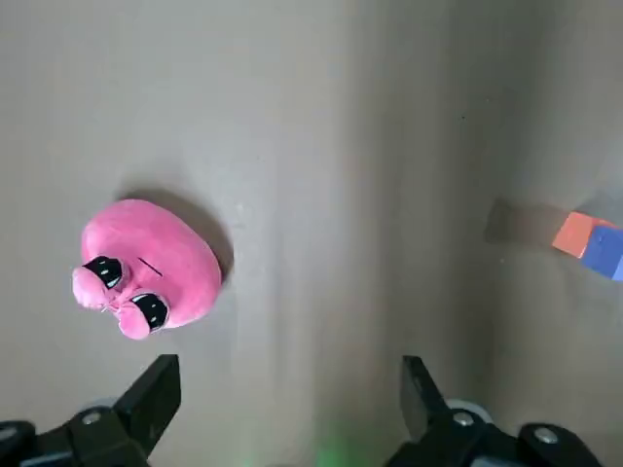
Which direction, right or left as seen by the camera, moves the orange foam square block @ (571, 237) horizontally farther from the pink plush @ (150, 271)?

Right

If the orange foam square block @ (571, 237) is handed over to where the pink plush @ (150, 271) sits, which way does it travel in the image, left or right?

Left

